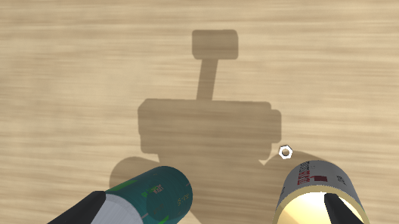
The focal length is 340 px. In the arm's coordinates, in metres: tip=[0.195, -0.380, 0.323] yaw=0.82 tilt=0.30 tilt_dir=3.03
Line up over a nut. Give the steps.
Nut: pixel (283, 155)
Where the gripper would land: (273, 133)
Offset right in the picture ≈ 0.011 m
Offset up in the picture ≈ -0.022 m
Picture right, in the arm's axes = (cos(yaw), sin(yaw)) = (cos(0.82), sin(0.82)) = (0.682, 0.731)
Picture up, in the arm's axes = (-sin(yaw), cos(yaw)) = (-0.731, 0.682)
Move = offset right × picture right + offset up × picture up = 0.011 × (0.682, 0.731) + (-0.022) × (-0.731, 0.682) = (0.024, -0.007) m
Target = tip + move = (0.195, -0.380) + (0.024, -0.007) = (0.219, -0.387) m
Length of the move = √(0.024² + (-0.007)²) = 0.025 m
Already lined up (within 0.02 m)? 0.025 ≥ 0.02, so no
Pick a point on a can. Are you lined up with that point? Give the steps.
Can: pixel (310, 221)
Where the gripper would land: (273, 133)
Offset right in the picture ≈ 0.041 m
Offset up in the picture ≈ -0.052 m
Picture right, in the arm's axes = (cos(yaw), sin(yaw)) = (cos(0.82), sin(0.82)) = (0.682, 0.731)
Picture up, in the arm's axes = (-sin(yaw), cos(yaw)) = (-0.731, 0.682)
Move = offset right × picture right + offset up × picture up = 0.041 × (0.682, 0.731) + (-0.052) × (-0.731, 0.682) = (0.066, -0.005) m
Target = tip + move = (0.195, -0.380) + (0.066, -0.005) = (0.261, -0.385) m
Length of the move = √(0.066² + (-0.005)²) = 0.066 m
Lined up (within 0.02 m)? 0.066 ≥ 0.02, so no
